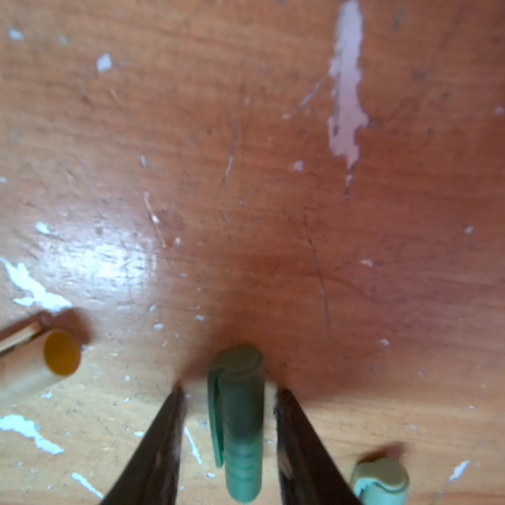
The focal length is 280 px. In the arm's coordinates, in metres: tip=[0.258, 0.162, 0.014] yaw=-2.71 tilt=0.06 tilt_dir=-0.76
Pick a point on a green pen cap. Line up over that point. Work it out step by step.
Green pen cap: at (240, 437)
Spot straight below the gripper: (227, 406)
Gap right in the image ≈ 0.005 m
Gap up in the image ≈ -0.002 m
Image right, in the arm's axes = (cos(yaw), sin(yaw)) = (cos(-2.71), sin(-2.71)) = (-0.908, -0.418)
Image up, in the arm's axes = (-sin(yaw), cos(yaw)) = (0.418, -0.908)
Move = gap right * image right + gap up * image up = 0.005 * (-0.908, -0.418) + (-0.002) * (0.418, -0.908) = (-0.005, 0.000) m
Goal = tip + move = (0.258, 0.162) + (-0.005, 0.000) = (0.253, 0.162) m
Distance to move = sqrt((-0.005)^2 + 0.000^2) = 0.005 m
Lined up already (within 0.02 m)? 0.005 < 0.02, so yes
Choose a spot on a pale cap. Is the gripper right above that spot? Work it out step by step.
Pale cap: at (381, 481)
Spot straight below the gripper: (227, 406)
Gap right in the image ≈ 0.055 m
Gap up in the image ≈ -0.027 m
Image right, in the arm's axes = (cos(yaw), sin(yaw)) = (cos(-2.71), sin(-2.71)) = (-0.908, -0.418)
Image up, in the arm's axes = (-sin(yaw), cos(yaw)) = (0.418, -0.908)
Move = gap right * image right + gap up * image up = 0.055 * (-0.908, -0.418) + (-0.027) * (0.418, -0.908) = (-0.061, 0.002) m
Goal = tip + move = (0.258, 0.162) + (-0.061, 0.002) = (0.197, 0.164) m
Distance to move = sqrt((-0.061)^2 + 0.002^2) = 0.061 m
Lined up (within 0.02 m)? 0.061 >= 0.02, so no
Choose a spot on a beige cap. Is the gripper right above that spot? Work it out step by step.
Beige cap: at (2, 384)
Spot straight below the gripper: (227, 406)
Gap right in the image ≈ -0.061 m
Gap up in the image ≈ 0.020 m
Image right, in the arm's axes = (cos(yaw), sin(yaw)) = (cos(-2.71), sin(-2.71)) = (-0.908, -0.418)
Image up, in the arm's axes = (-sin(yaw), cos(yaw)) = (0.418, -0.908)
Move = gap right * image right + gap up * image up = -0.061 * (-0.908, -0.418) + 0.020 * (0.418, -0.908) = (0.064, 0.007) m
Goal = tip + move = (0.258, 0.162) + (0.064, 0.007) = (0.322, 0.169) m
Distance to move = sqrt(0.064^2 + 0.007^2) = 0.064 m
Lined up (within 0.02 m)? 0.064 >= 0.02, so no
